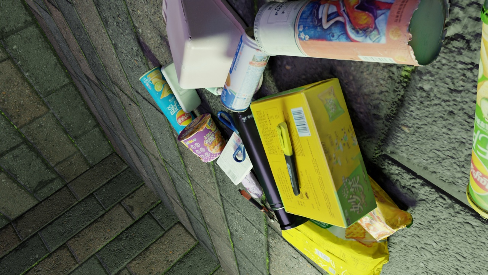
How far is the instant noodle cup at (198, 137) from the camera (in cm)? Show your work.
Opposite edges: (188, 124), (220, 154)
True span across the view ≈ 11.9 cm
Span in the image = √((220 - 188)² + (154 - 124)²) = 44 px
Focal length ≈ 350 px
Depth = focal length · true span / span in the image = 350 · 11.9 / 44 = 94.7 cm
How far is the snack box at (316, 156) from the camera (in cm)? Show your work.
Opposite edges: (301, 86), (344, 227)
True span across the view ≈ 23.6 cm
Span in the image = √((344 - 301)² + (227 - 86)²) = 147 px
Depth = focal length · true span / span in the image = 350 · 23.6 / 147 = 56.2 cm
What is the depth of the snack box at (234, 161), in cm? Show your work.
Opposite edges: (233, 132), (236, 185)
True span across the view ≈ 13.3 cm
Span in the image = √((236 - 233)² + (185 - 132)²) = 53 px
Depth = focal length · true span / span in the image = 350 · 13.3 / 53 = 87.8 cm
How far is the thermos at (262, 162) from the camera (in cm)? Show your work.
Opposite edges: (234, 111), (295, 226)
True span across the view ≈ 25.2 cm
Span in the image = √((295 - 234)² + (226 - 111)²) = 130 px
Depth = focal length · true span / span in the image = 350 · 25.2 / 130 = 67.8 cm
